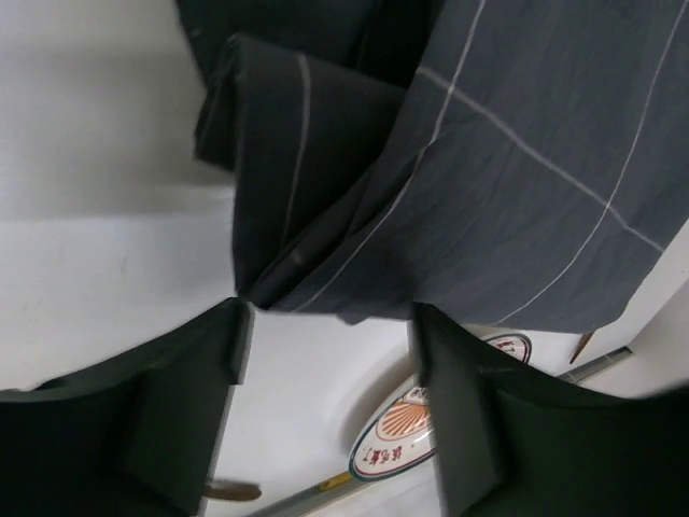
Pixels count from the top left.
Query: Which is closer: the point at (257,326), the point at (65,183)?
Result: the point at (65,183)
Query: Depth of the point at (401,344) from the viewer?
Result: 12.1 in
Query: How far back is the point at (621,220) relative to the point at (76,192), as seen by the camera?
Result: 2.1 in
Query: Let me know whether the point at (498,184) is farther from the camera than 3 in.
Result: yes
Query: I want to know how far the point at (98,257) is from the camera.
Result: 6.0 in
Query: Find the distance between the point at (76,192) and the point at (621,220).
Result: 8.6 in
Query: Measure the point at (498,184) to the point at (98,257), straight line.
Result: 5.7 in
